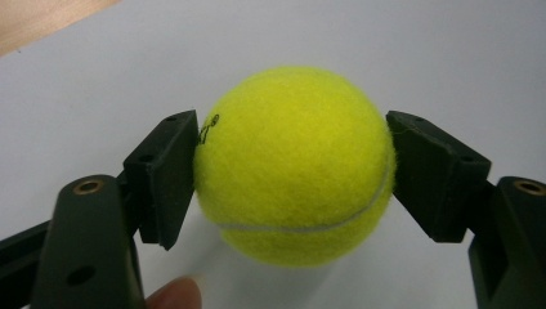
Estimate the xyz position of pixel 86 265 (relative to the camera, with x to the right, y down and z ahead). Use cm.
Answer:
(-3.4, 2.1, 5.1)

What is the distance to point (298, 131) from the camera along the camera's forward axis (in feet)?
0.27

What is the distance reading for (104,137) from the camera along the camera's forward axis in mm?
154

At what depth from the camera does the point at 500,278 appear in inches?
2.55

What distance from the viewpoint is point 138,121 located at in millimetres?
160

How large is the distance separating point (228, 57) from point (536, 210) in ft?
0.56

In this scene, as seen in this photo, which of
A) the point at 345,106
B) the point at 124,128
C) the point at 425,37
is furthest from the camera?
the point at 425,37

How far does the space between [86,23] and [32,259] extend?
17.6cm

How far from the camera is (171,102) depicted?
167mm

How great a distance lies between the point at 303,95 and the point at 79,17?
0.22 metres

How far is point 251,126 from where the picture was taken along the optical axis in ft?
0.28

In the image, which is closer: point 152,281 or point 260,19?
point 152,281

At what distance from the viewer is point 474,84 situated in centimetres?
21.2

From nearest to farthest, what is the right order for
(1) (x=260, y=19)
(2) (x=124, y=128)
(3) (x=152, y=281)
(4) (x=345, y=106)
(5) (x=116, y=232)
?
(5) (x=116, y=232) → (4) (x=345, y=106) → (3) (x=152, y=281) → (2) (x=124, y=128) → (1) (x=260, y=19)

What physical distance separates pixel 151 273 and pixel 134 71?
4.70 inches

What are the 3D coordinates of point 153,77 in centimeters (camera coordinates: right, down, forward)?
(-7.3, -4.7, 17.2)

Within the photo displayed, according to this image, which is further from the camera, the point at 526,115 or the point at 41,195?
the point at 526,115

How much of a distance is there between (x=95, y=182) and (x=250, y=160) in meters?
0.04

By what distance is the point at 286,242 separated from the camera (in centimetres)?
8.7

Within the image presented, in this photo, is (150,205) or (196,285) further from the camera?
(196,285)

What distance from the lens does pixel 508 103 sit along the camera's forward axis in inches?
8.23

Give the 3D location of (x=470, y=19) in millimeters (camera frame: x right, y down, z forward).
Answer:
(173, -116, 240)

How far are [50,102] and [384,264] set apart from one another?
207mm
